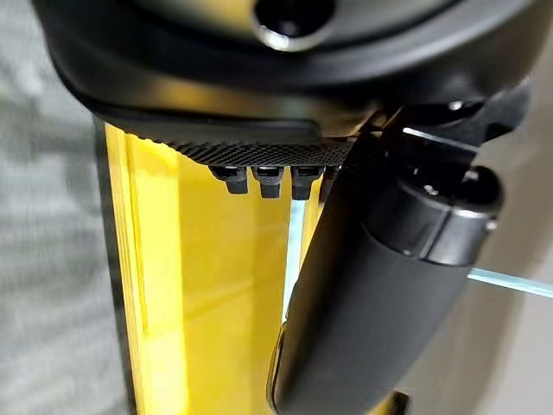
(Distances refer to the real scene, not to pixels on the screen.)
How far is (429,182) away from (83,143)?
2.099ft

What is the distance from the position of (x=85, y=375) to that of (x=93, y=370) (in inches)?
0.71

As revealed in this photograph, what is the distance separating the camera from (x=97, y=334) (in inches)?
23.67

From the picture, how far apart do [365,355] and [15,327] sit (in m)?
0.684

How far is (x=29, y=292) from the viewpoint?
487 millimetres

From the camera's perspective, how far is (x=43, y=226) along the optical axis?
0.486 meters

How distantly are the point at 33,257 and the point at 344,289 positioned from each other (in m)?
0.641

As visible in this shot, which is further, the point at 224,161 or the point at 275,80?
the point at 224,161

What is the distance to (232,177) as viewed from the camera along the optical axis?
0.476ft

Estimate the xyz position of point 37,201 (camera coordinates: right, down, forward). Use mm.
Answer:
(-459, -34, 472)

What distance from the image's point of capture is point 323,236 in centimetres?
7.6

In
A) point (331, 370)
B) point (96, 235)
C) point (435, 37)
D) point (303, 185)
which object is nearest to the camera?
point (435, 37)

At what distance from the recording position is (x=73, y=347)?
0.566 metres

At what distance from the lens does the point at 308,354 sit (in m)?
0.090

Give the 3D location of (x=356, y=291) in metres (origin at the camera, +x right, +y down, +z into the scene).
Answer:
(0.018, 0.019, 0.071)

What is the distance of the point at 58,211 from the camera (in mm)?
499

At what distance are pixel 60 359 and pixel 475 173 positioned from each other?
30.79 inches

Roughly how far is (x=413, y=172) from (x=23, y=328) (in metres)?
0.718

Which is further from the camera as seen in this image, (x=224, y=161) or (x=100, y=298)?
(x=100, y=298)

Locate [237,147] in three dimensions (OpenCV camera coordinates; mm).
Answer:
(-17, -23, 84)

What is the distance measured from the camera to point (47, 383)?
1.756ft

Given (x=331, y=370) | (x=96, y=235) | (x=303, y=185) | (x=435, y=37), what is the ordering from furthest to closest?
(x=96, y=235) > (x=303, y=185) > (x=331, y=370) > (x=435, y=37)

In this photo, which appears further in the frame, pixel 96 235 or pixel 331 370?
pixel 96 235
